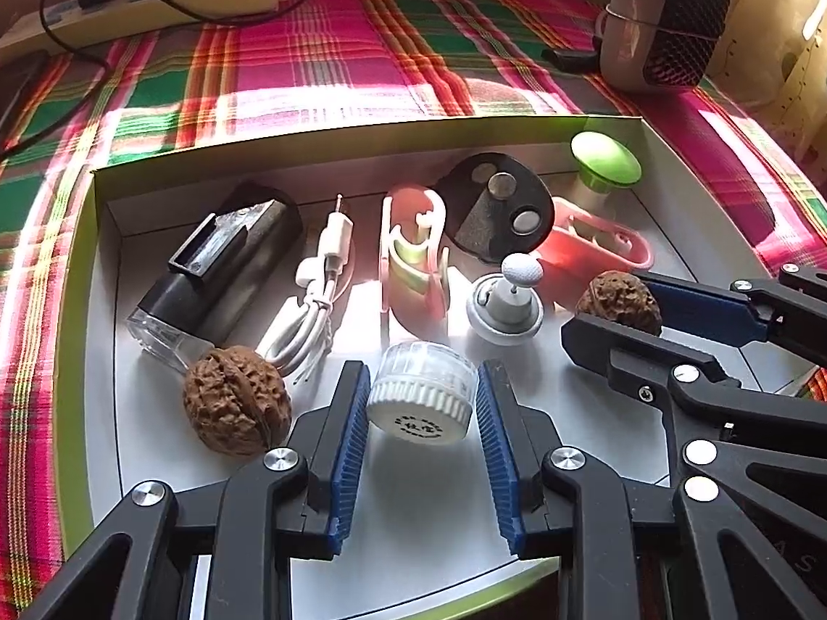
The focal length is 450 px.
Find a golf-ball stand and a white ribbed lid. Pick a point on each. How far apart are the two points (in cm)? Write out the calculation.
Golf-ball stand: at (508, 305), depth: about 13.5 cm
White ribbed lid: at (421, 397), depth: about 10.3 cm
Difference in the image plane: about 3.3 cm
Depth difference = 13.5 - 10.3 = 3.2 cm
Straight-line distance = sqrt(difference in the image plane^2 + depth difference^2) = sqrt(3.3^2 + 3.2^2) = 4.6 cm
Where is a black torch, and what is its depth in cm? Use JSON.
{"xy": [218, 269], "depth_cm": 12.3}
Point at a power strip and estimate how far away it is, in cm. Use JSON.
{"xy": [146, 4], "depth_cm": 24.8}
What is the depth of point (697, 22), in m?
0.245
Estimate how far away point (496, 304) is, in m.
0.136
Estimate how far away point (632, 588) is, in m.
0.046
